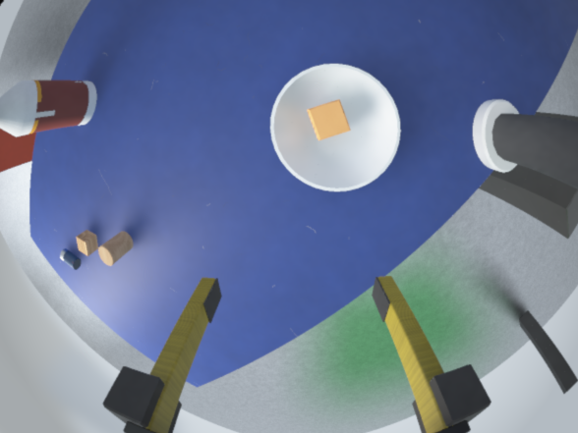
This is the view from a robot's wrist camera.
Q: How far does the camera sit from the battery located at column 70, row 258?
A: 11.7 inches
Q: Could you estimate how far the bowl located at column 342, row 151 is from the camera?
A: 8.5 inches
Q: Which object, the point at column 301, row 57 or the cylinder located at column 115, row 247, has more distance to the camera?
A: The cylinder located at column 115, row 247
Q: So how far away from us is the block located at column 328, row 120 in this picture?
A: 7.0 inches
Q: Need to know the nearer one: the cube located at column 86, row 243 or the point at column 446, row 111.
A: The point at column 446, row 111
